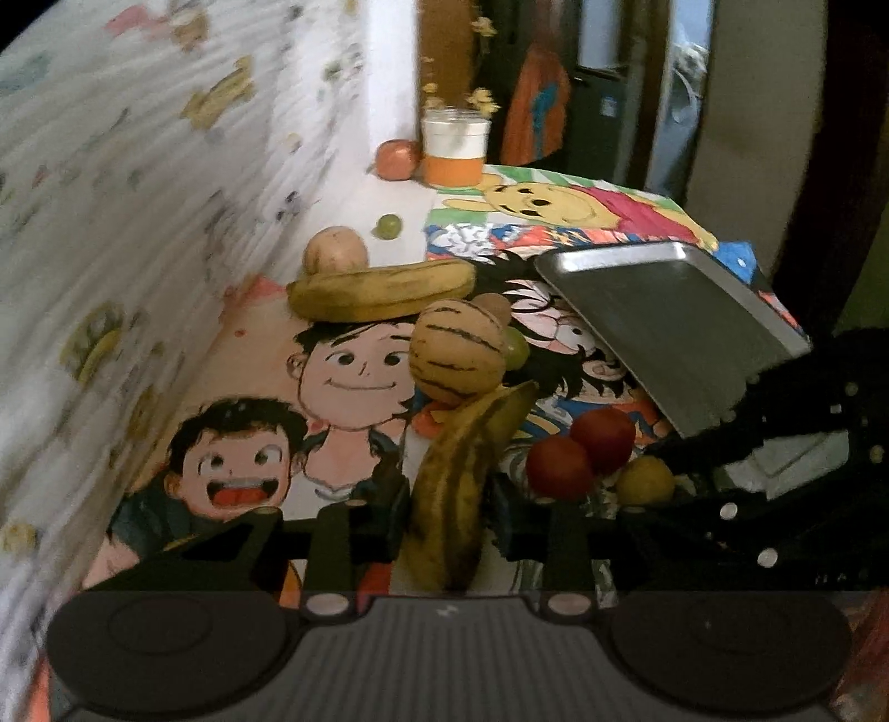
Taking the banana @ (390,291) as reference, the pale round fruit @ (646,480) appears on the right side in the photo.
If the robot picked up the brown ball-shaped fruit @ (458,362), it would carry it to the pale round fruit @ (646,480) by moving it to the right in the frame.
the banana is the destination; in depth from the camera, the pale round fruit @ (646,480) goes farther
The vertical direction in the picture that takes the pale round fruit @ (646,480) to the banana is up.
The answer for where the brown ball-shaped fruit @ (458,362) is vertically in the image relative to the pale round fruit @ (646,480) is up.
